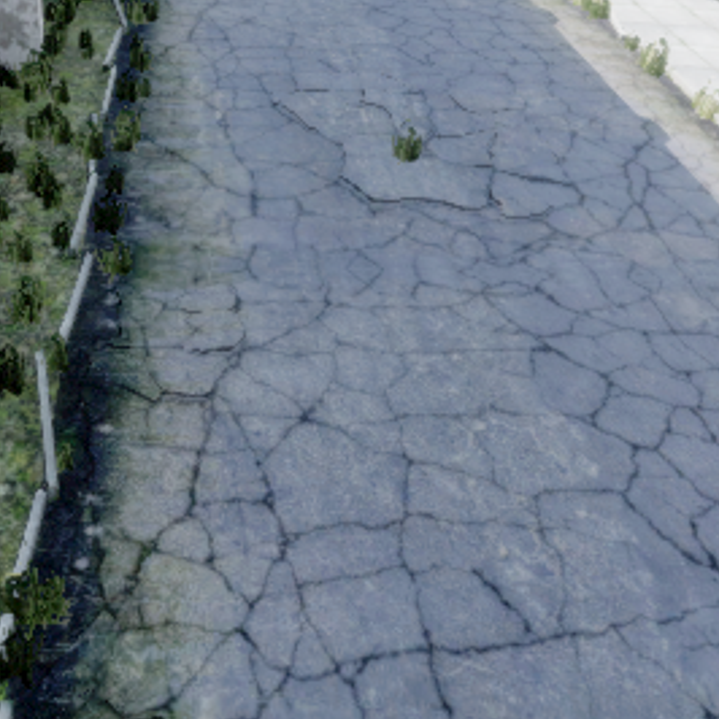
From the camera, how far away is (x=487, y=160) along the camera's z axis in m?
11.3

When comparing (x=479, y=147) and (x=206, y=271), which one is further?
(x=479, y=147)

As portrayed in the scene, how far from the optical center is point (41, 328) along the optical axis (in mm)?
7673

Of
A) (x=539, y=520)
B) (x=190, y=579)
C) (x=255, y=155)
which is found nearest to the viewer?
(x=190, y=579)

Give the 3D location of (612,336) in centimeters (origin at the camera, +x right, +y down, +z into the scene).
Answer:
(242, -31, 900)

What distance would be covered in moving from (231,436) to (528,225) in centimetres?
487

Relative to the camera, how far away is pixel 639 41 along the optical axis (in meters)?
15.0

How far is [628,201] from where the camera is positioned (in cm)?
1110

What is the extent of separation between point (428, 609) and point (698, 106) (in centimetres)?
1006

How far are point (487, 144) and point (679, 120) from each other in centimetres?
347

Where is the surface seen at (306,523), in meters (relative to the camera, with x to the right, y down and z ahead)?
(-0.44, 1.16, 6.71)

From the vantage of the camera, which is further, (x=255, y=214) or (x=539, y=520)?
(x=255, y=214)

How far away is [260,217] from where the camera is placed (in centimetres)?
956

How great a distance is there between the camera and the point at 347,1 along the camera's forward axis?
49.9ft

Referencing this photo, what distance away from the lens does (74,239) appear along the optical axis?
8.48 meters

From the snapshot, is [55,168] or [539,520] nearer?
[539,520]

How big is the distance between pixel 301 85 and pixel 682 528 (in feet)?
25.8

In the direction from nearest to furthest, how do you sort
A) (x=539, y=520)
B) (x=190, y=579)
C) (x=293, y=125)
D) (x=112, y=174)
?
(x=190, y=579), (x=539, y=520), (x=112, y=174), (x=293, y=125)

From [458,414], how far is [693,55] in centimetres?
1073

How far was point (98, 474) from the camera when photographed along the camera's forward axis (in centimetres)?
665

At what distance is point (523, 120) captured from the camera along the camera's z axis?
12345 mm

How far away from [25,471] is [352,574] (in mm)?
2550

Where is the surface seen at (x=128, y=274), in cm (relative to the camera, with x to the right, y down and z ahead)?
(-234, -88, 844)
